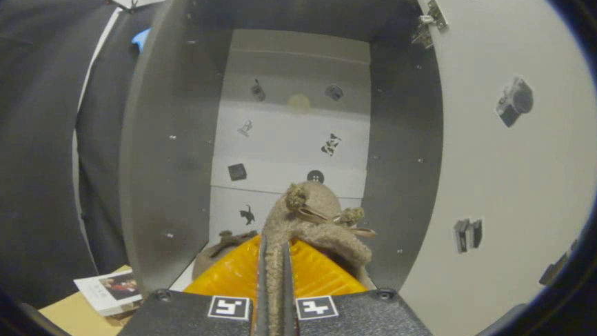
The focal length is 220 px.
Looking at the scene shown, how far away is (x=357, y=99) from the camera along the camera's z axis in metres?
0.467

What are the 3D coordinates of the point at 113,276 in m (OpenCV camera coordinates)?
(-0.506, 0.385, 0.384)

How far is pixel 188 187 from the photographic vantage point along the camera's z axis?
33.5 cm

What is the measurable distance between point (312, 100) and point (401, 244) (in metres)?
0.364

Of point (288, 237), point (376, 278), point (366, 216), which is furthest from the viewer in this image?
point (366, 216)

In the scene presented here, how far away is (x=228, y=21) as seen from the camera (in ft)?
1.244

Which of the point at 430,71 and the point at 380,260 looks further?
the point at 380,260

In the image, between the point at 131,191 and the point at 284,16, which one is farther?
the point at 284,16

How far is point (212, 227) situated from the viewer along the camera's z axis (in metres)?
0.459

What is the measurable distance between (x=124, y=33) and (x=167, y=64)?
2.885ft

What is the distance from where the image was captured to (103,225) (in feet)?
1.949

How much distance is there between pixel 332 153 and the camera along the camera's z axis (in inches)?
18.45

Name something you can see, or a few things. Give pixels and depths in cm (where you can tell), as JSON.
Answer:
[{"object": "cabinet door", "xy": [506, 174]}, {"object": "bench", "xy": [79, 319]}, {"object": "hinge", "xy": [430, 22], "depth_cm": 20.0}, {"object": "shoe cabinet", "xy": [168, 125], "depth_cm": 24.7}, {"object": "fuzzy tan shoe", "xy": [314, 222], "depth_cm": 15.8}, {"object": "booklet", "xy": [110, 291]}]

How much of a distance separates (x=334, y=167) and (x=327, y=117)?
0.401 feet

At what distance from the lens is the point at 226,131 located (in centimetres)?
44.8

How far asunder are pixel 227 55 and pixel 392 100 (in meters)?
0.378

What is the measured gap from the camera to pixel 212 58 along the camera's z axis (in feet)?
1.131

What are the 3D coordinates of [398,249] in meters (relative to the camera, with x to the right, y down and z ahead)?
(0.156, 0.144, 0.293)
